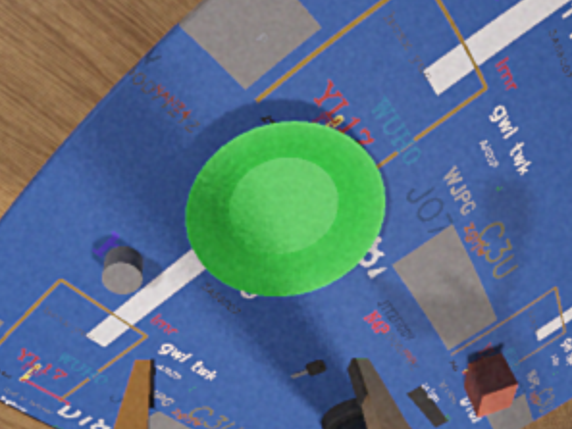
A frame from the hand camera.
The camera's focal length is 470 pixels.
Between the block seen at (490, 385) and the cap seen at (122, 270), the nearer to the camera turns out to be the cap.
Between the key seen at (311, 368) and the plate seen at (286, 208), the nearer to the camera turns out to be the plate.
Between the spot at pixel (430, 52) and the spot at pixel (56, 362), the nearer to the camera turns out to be the spot at pixel (430, 52).
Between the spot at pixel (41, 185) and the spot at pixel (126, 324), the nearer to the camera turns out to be the spot at pixel (41, 185).
